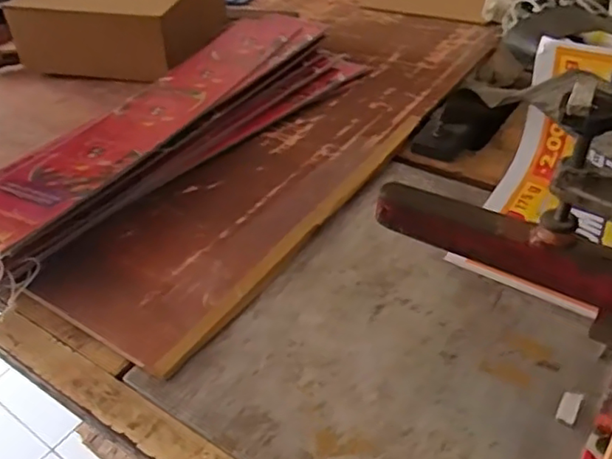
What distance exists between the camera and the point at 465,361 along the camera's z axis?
0.49 metres

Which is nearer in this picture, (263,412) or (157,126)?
(263,412)

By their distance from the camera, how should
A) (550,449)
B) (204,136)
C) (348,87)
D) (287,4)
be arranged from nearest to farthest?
1. (550,449)
2. (204,136)
3. (348,87)
4. (287,4)

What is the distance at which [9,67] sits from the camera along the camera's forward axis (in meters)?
1.00

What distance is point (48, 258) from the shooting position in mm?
585

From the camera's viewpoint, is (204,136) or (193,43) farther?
(193,43)

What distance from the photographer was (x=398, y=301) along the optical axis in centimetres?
54.3

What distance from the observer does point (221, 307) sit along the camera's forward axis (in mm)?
532

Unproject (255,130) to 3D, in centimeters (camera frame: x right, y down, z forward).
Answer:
(-6.6, -12.7, 75.8)

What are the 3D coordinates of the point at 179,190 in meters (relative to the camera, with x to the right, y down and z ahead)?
(-0.148, -0.045, 0.678)

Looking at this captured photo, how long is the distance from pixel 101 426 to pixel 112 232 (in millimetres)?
228

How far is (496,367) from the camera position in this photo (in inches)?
19.06

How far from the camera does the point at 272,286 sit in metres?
0.56

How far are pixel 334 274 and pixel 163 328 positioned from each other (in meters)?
0.17

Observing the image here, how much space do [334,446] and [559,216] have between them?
0.739ft

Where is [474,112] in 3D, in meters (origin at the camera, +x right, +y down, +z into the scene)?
(0.202, -0.141, 0.726)

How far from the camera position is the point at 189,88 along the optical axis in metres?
0.75

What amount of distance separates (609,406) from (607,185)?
18.3 cm

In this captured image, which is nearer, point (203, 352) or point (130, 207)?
point (203, 352)

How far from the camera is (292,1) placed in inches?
45.20

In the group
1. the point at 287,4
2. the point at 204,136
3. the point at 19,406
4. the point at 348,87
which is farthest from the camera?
the point at 19,406

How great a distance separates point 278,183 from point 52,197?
247mm

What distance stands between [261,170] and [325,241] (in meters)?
0.14
